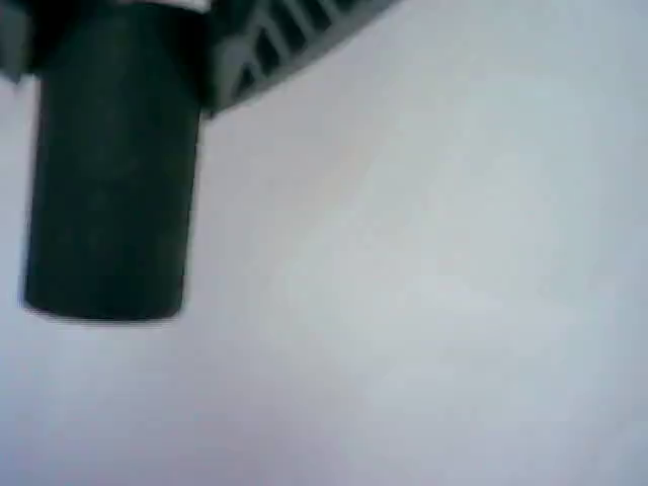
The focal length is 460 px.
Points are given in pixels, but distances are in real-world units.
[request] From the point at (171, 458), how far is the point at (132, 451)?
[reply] 0.019 m
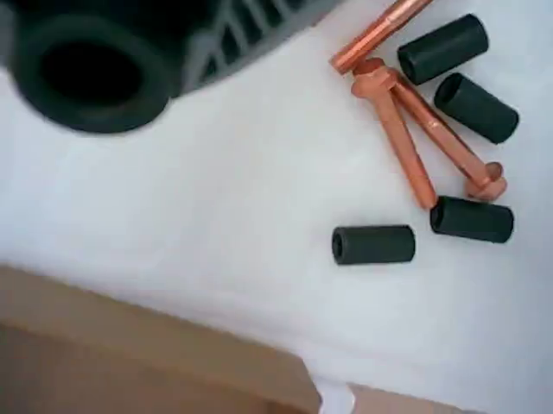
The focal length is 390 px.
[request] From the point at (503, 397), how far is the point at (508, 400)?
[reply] 0.004 m
